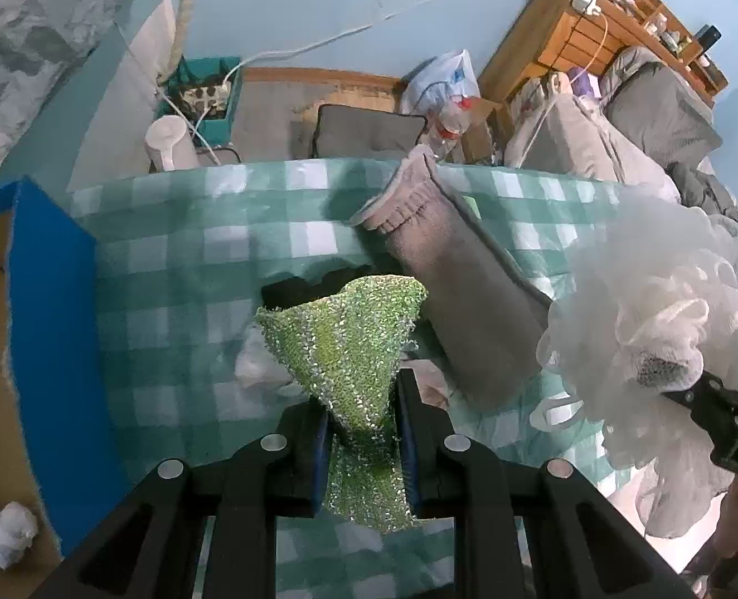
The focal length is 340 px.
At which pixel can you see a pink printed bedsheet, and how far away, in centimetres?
Pink printed bedsheet not found.
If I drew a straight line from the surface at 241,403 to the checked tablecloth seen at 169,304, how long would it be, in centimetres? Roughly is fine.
9
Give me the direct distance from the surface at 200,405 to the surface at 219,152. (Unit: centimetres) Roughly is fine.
102
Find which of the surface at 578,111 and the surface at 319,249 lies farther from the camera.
surface at 578,111
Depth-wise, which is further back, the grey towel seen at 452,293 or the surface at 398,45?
surface at 398,45
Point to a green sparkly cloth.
347,337
